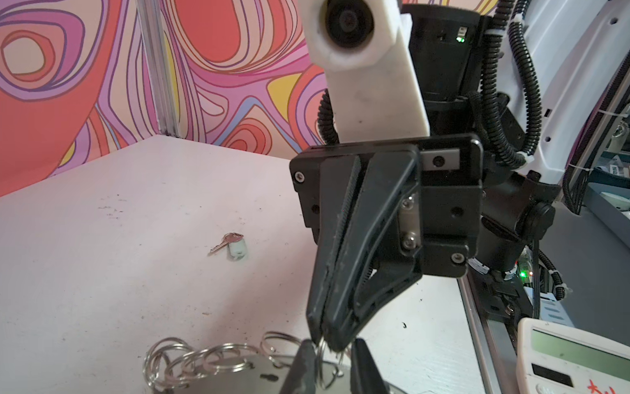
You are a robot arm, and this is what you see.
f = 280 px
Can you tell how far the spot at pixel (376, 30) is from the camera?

10.4 cm

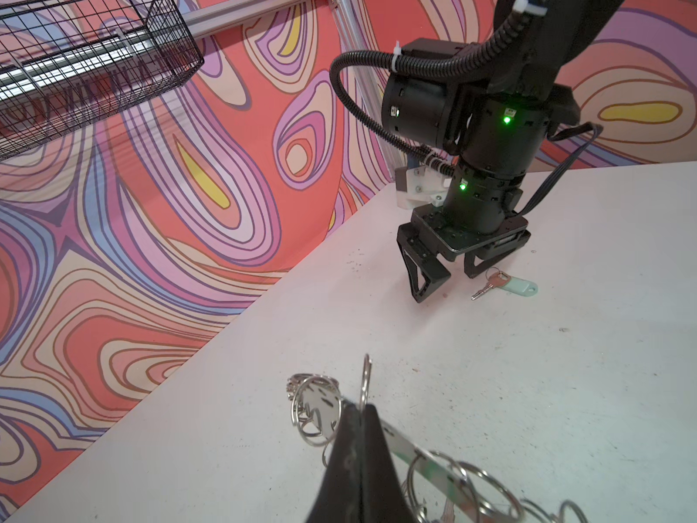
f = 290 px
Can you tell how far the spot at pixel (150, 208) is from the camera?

55.2 cm

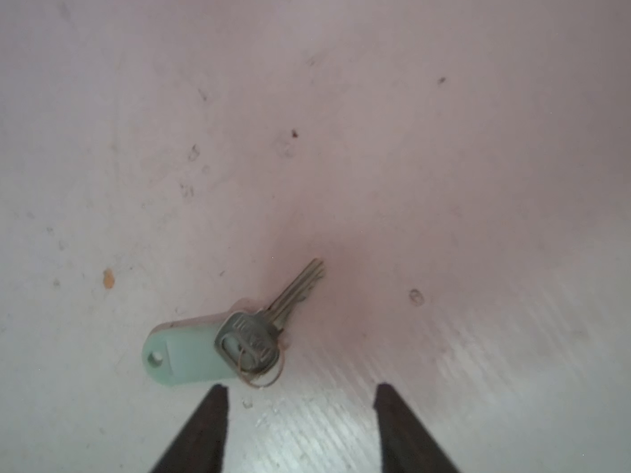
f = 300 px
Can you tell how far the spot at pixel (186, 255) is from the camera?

12.4 cm

